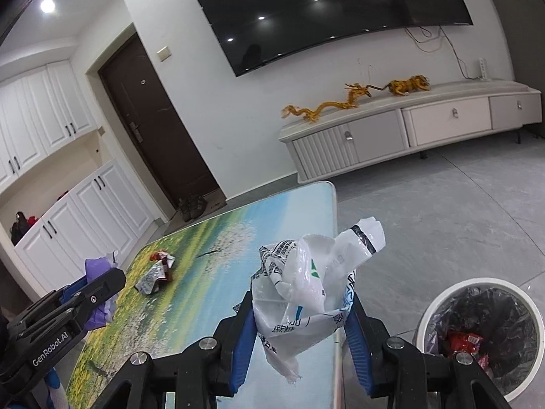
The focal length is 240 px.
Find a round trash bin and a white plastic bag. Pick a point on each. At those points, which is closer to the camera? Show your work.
Round trash bin: at (491, 308), depth ≈ 33.3 cm
White plastic bag: at (303, 285), depth ≈ 10.4 cm
Compare the depths: 10.4 < 33.3
Closer to the camera: white plastic bag
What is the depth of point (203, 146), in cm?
143.4
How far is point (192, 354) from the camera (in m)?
0.069
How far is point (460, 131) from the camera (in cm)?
102.9
